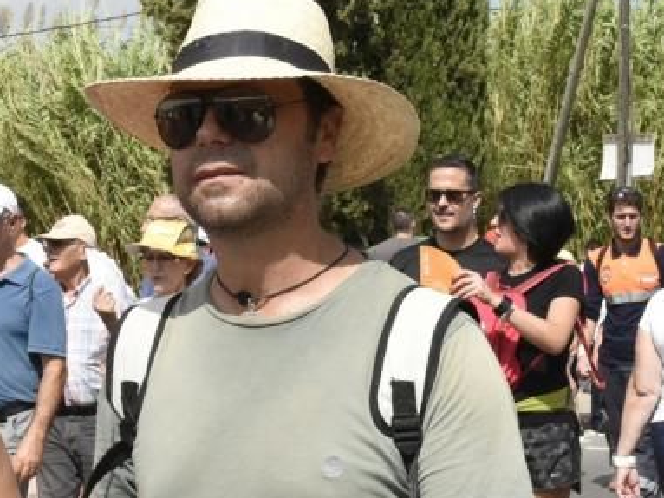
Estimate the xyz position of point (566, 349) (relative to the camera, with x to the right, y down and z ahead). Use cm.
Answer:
(85, 37, 600)

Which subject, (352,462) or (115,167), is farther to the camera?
(115,167)

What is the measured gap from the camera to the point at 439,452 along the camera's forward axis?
2153 millimetres

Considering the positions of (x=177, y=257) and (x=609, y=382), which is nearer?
(x=177, y=257)

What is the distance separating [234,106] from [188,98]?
84mm

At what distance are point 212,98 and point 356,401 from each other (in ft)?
1.67

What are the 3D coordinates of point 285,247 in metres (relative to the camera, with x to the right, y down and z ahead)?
(-0.07, 0.00, 2.35)

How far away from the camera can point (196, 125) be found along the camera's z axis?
2.38 m

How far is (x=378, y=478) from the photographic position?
7.10 feet

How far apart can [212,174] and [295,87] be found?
0.62ft

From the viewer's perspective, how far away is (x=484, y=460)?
2.15 m

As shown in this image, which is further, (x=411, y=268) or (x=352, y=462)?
(x=411, y=268)

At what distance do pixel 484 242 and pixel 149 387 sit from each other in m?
4.16

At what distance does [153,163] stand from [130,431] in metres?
21.3

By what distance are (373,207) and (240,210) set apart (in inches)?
830

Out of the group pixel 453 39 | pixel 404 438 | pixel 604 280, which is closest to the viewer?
pixel 404 438

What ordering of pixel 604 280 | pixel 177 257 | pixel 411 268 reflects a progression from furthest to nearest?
pixel 604 280, pixel 177 257, pixel 411 268

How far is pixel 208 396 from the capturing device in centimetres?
228

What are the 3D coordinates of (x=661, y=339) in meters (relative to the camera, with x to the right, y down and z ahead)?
(1.21, 0.33, 6.07)

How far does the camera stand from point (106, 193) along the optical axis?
78.3ft

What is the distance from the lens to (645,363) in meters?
6.16

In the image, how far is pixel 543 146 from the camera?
2625cm

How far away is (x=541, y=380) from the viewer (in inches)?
238
